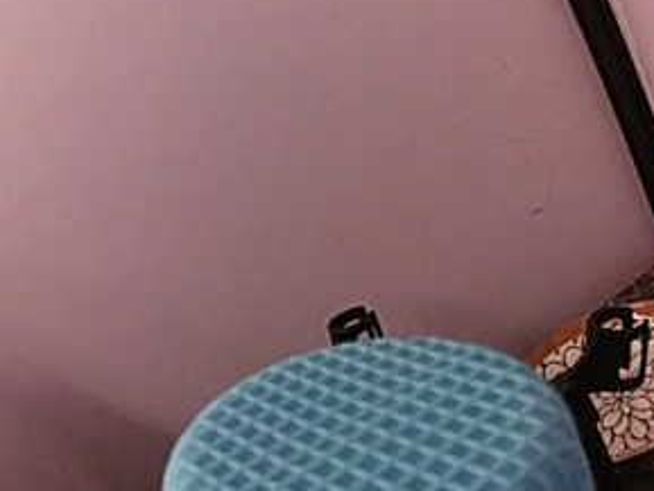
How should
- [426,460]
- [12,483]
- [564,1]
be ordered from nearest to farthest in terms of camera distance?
[426,460]
[12,483]
[564,1]

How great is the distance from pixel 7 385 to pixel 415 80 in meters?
0.483

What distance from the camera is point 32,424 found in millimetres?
693

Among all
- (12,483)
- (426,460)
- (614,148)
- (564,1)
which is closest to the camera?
(426,460)

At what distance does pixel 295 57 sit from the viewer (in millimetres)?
697

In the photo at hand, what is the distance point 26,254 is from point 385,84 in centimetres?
36.8

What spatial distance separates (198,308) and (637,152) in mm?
504

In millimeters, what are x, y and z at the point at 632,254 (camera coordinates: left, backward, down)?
(-354, -853, 10)

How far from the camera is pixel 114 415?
71.5cm

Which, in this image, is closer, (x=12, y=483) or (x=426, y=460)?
(x=426, y=460)

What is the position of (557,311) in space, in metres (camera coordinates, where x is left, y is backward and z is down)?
(-0.257, -0.839, 0.073)

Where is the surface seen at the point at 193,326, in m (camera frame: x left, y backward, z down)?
(0.126, -0.721, 0.076)

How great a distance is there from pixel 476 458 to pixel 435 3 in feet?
2.340

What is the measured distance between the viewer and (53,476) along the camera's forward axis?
70.9 centimetres

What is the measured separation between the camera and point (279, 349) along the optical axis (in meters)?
0.751

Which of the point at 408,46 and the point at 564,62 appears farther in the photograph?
the point at 564,62

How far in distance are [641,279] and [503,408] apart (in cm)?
79.2

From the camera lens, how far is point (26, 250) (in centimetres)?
66.2

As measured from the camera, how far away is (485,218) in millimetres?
787

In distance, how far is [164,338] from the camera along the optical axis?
715 mm

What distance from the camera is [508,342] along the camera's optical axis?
0.826 m

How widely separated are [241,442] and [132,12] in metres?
0.638
